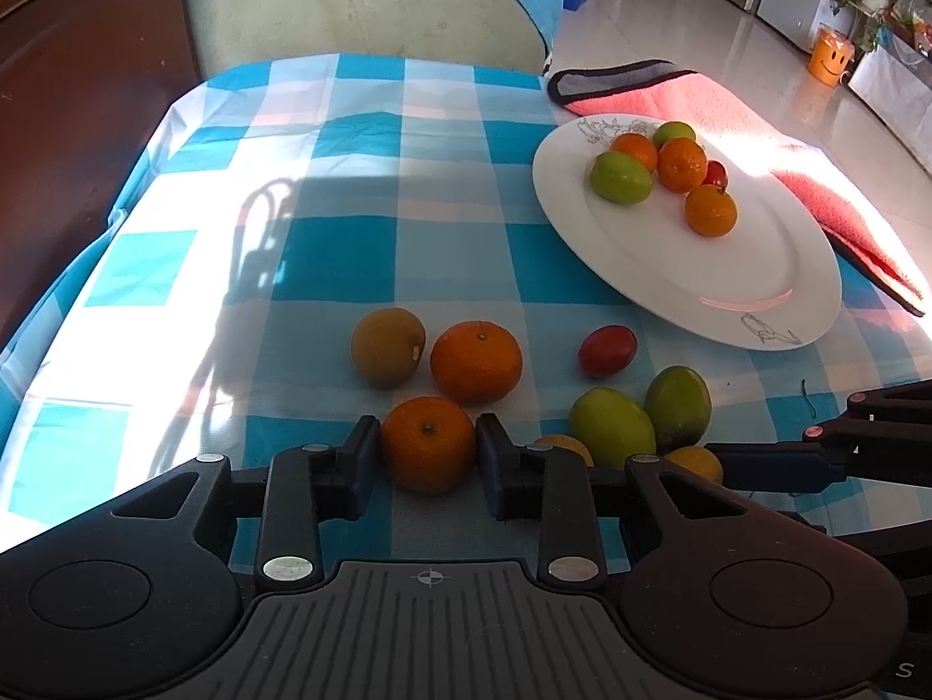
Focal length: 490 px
width across the red tomato located at (606, 352):
1.9 cm
proximity winner the white plate located at (762, 286) vs the red tomato located at (606, 352):
the red tomato
